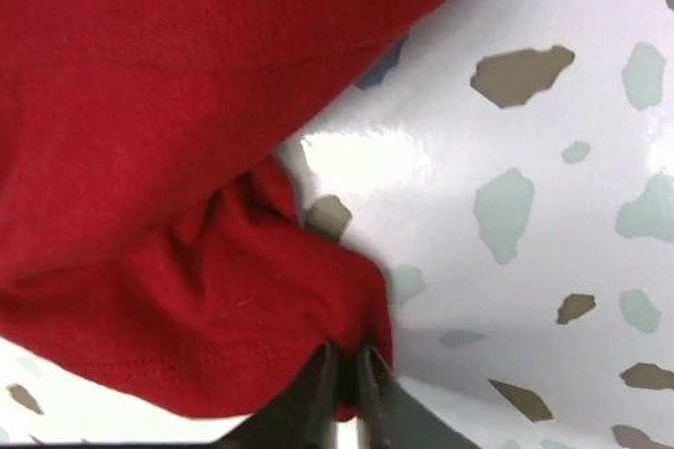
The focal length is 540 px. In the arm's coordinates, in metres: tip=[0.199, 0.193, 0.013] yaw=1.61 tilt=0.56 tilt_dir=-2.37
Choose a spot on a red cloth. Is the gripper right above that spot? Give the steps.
Red cloth: at (93, 100)
Spot straight below the gripper: (354, 346)
Gap right in the image ≈ -0.058 m
Gap up in the image ≈ 0.067 m
Image right, in the arm's axes = (cos(yaw), sin(yaw)) = (cos(1.61), sin(1.61)) = (-0.039, 0.999)
Image up, in the arm's axes = (-sin(yaw), cos(yaw)) = (-0.999, -0.039)
Move = gap right × image right + gap up × image up = -0.058 × (-0.039, 0.999) + 0.067 × (-0.999, -0.039) = (-0.065, -0.061) m
Goal = tip + move = (0.199, 0.193) + (-0.065, -0.061) = (0.134, 0.132) m
Length of the move = √((-0.065)² + (-0.061)²) = 0.089 m
Lined up (within 0.02 m)? 0.089 ≥ 0.02, so no
